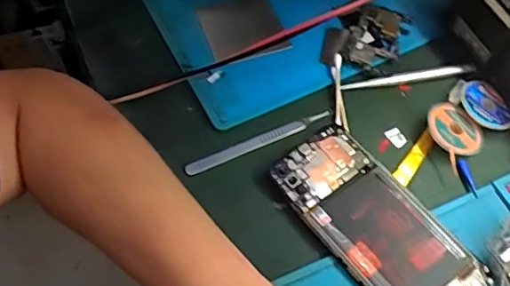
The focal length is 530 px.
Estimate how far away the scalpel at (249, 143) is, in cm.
41.6
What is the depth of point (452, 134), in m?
0.40
